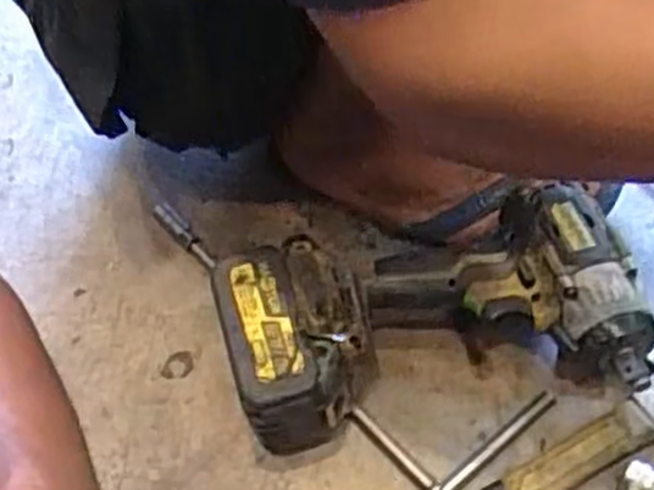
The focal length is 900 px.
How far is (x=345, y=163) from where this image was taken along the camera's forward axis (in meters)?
0.62

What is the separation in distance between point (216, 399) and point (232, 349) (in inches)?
3.31

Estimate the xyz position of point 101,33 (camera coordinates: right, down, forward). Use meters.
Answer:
(-0.145, -0.136, 0.577)

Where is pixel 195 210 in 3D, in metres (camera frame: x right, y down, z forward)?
(-0.101, -0.027, 0.691)

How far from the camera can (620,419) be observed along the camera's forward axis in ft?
1.77

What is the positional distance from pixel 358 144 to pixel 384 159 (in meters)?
0.02

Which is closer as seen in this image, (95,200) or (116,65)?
(116,65)

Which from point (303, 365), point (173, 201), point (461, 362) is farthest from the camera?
point (173, 201)

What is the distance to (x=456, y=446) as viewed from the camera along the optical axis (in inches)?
22.16

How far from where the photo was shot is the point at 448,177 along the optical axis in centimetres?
61.6

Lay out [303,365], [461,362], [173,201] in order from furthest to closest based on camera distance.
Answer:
[173,201]
[461,362]
[303,365]

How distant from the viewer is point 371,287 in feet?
1.87

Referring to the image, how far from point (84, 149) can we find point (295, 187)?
0.20m

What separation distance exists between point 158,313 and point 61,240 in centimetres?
12.6

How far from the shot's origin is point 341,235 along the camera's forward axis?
667mm

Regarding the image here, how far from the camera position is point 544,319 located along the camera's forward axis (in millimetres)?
544

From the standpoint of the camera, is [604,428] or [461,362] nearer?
[604,428]

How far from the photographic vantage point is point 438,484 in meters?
0.55

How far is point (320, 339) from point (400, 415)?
0.09m

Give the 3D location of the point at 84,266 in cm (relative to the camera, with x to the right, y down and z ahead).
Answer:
(-18.5, 1.6, 68.5)

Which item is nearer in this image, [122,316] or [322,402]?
[322,402]

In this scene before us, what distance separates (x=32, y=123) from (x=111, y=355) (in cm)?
26.1

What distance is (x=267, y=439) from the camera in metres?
0.54
